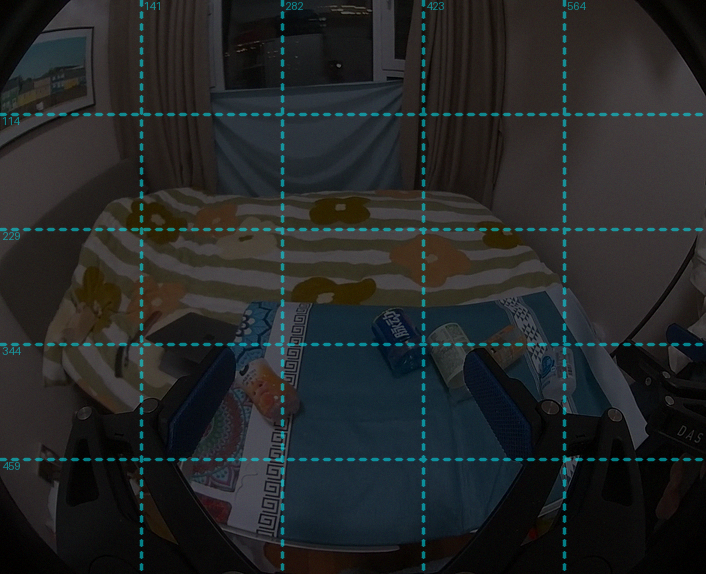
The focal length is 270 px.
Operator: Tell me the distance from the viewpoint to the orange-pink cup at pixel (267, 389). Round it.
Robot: ~32cm.
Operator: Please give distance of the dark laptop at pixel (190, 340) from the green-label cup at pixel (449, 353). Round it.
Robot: ~58cm.
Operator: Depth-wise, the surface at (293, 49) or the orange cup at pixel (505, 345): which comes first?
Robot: The orange cup at pixel (505, 345).
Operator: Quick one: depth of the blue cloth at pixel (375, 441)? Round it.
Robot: ~31cm.
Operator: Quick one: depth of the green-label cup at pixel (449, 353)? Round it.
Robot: ~36cm.
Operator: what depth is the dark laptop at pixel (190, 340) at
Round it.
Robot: ~57cm.
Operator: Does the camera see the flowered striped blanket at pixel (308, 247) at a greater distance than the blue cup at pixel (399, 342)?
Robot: Yes.
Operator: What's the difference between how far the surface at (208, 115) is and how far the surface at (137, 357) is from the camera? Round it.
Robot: ~59cm.
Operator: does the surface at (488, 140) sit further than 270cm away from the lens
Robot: No.
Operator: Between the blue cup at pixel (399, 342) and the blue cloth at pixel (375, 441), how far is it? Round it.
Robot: ~15cm.
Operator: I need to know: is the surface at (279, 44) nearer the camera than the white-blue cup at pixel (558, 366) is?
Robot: No.
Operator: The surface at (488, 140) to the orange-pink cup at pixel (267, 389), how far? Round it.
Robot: ~157cm.
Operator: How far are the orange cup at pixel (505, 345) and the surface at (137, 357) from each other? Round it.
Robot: ~90cm.
